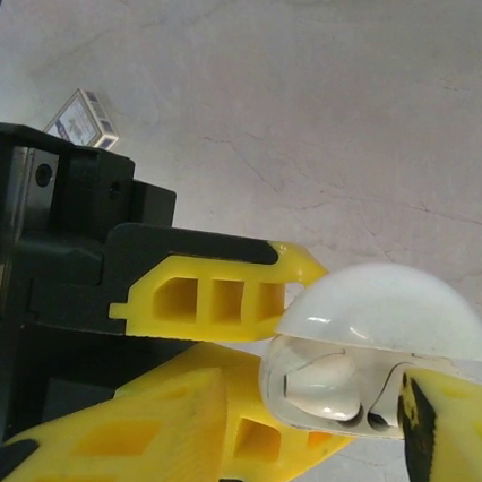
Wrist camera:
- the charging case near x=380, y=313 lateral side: Right.
